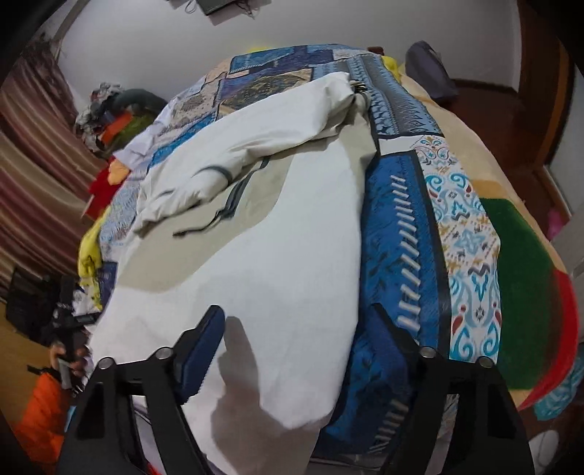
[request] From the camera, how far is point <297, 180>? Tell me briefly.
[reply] I'd estimate 18.8 cm.
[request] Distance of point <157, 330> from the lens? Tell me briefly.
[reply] Around 12.5 cm.
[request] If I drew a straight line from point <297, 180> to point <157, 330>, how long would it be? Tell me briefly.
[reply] The distance is about 16.3 cm.
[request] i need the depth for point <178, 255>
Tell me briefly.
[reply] 15.7 cm, roughly.
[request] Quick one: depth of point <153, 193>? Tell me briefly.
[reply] 42.6 cm or so.
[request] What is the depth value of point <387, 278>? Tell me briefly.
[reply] 12.7 cm, roughly.
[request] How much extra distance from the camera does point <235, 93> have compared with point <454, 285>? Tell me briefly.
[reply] Close to 33.1 cm.
